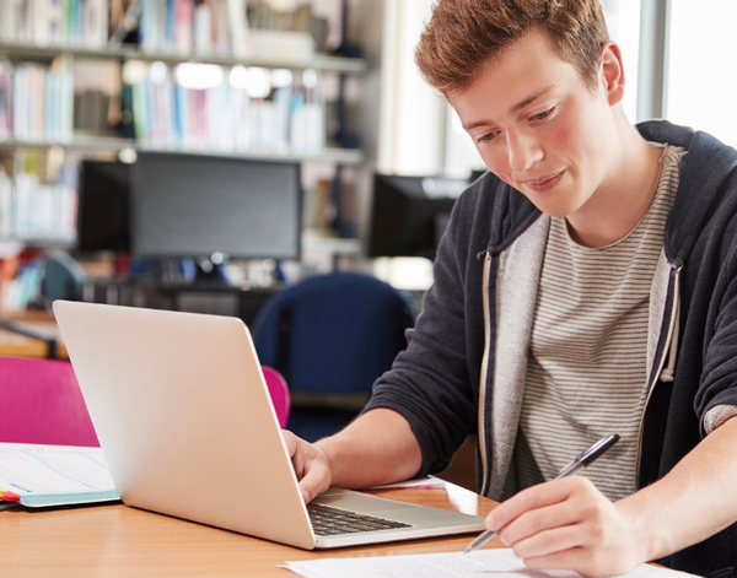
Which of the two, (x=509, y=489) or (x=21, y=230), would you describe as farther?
(x=21, y=230)

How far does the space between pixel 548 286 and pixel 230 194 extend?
283 centimetres

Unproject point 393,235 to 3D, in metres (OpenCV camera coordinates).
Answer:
(0.10, -0.21, 4.09)

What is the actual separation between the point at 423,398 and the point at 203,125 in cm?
359

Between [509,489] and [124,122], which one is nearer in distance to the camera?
[509,489]

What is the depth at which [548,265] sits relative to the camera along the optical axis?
1.49 metres

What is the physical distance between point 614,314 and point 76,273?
343 cm

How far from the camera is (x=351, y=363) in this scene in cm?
312

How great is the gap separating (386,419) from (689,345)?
398mm

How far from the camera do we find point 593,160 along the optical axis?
1.28 m

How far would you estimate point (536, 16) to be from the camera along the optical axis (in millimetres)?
1222

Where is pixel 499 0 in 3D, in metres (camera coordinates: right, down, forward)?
(0.15, -0.34, 1.23)

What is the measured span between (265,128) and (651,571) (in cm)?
424

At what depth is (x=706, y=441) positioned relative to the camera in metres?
1.02

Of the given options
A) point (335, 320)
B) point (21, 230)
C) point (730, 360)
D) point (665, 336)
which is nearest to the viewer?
point (730, 360)

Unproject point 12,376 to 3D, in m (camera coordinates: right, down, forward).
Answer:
(-0.52, 0.13, 1.55)

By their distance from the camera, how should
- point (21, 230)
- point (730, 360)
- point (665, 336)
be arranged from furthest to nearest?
1. point (21, 230)
2. point (665, 336)
3. point (730, 360)

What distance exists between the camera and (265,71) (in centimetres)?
507

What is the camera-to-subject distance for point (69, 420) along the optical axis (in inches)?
62.5

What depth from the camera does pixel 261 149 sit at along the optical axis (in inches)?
195

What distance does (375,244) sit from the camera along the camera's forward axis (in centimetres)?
412

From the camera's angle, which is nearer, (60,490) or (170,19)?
(60,490)

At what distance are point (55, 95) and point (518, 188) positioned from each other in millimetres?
3782
